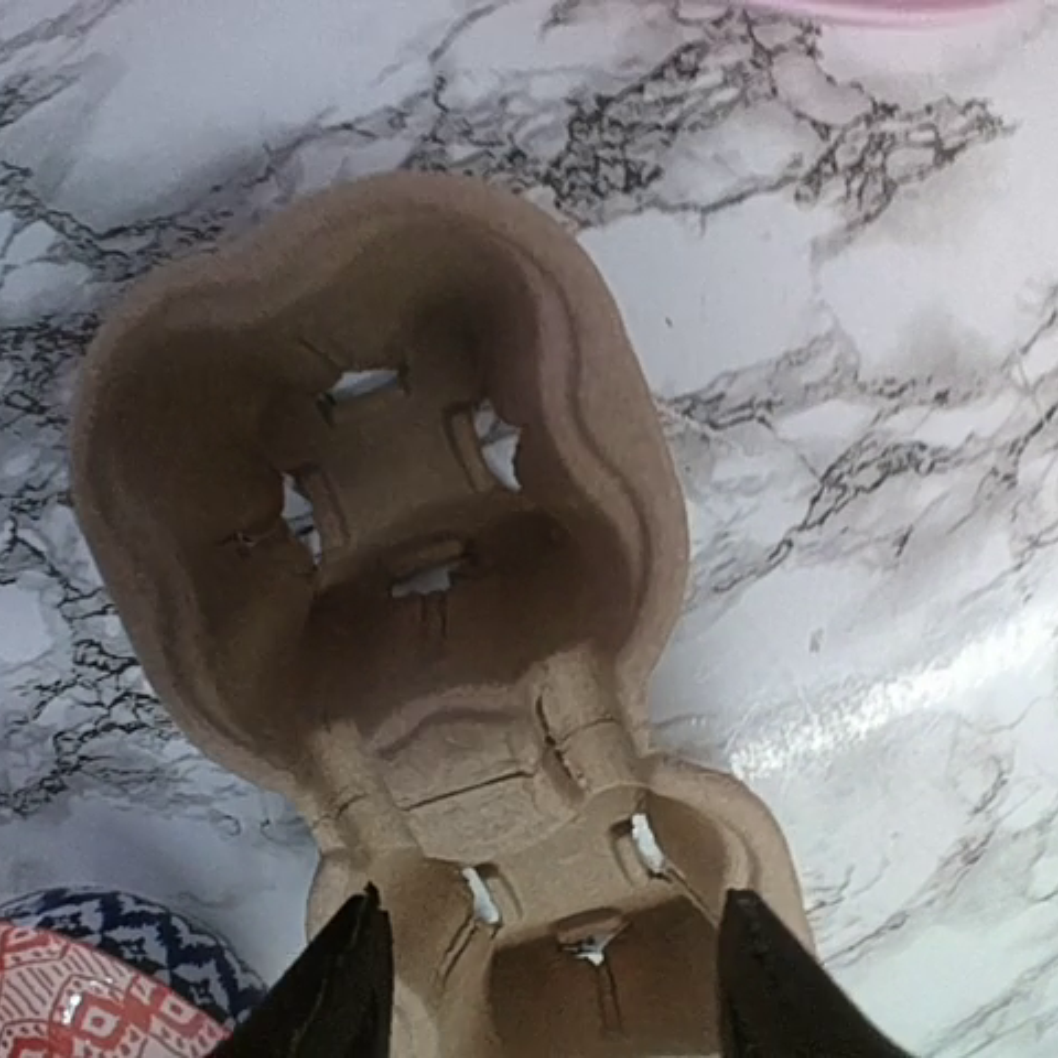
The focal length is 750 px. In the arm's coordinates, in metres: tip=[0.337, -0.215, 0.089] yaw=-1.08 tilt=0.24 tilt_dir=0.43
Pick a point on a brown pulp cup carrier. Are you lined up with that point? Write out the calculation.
Brown pulp cup carrier: at (452, 732)
Where the gripper would land: (551, 798)
Error right in the image ≈ -0.017 m
Error up in the image ≈ 0.013 m
Image right, in the arm's axes = (cos(yaw), sin(yaw)) = (cos(-1.08), sin(-1.08)) = (0.471, -0.882)
Image up, in the arm's axes = (-sin(yaw), cos(yaw)) = (0.882, 0.471)
Move = error right · image right + error up · image up = -0.017 · (0.471, -0.882) + 0.013 · (0.882, 0.471) = (0.003, 0.021) m
Target = tip + move = (0.337, -0.215) + (0.003, 0.021) = (0.340, -0.194) m
Distance to move = √(0.003² + 0.021²) = 0.021 m
Lined up (within 0.02 m)? 0.021 ≥ 0.02, so no
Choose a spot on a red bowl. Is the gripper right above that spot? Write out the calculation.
Red bowl: at (20, 990)
Where the gripper would land: (551, 798)
Error right in the image ≈ -0.166 m
Error up in the image ≈ -0.094 m
Image right, in the arm's axes = (cos(yaw), sin(yaw)) = (cos(-1.08), sin(-1.08)) = (0.471, -0.882)
Image up, in the arm's axes = (-sin(yaw), cos(yaw)) = (0.882, 0.471)
Move = error right · image right + error up · image up = -0.166 · (0.471, -0.882) + (-0.094) · (0.882, 0.471) = (-0.161, 0.102) m
Target = tip + move = (0.337, -0.215) + (-0.161, 0.102) = (0.176, -0.113) m
Distance to move = √((-0.161)² + 0.102²) = 0.191 m
Lined up (within 0.02 m)? 0.191 ≥ 0.02, so no
